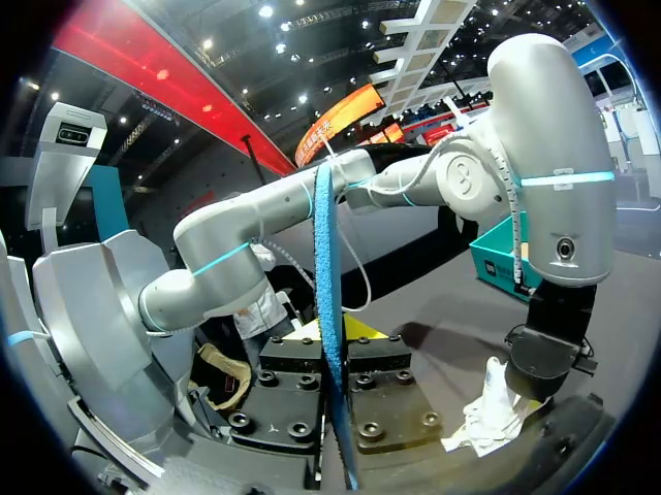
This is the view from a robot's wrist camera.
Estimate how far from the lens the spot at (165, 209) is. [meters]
It's 5.76 m away.

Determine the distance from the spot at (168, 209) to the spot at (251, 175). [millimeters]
Estimated: 3202 mm.

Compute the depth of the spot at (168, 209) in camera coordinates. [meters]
Maybe 5.78 m.

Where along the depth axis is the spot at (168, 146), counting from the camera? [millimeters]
4631 mm or so.

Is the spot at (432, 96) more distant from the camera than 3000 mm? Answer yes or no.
Yes.

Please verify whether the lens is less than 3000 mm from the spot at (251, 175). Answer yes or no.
No.

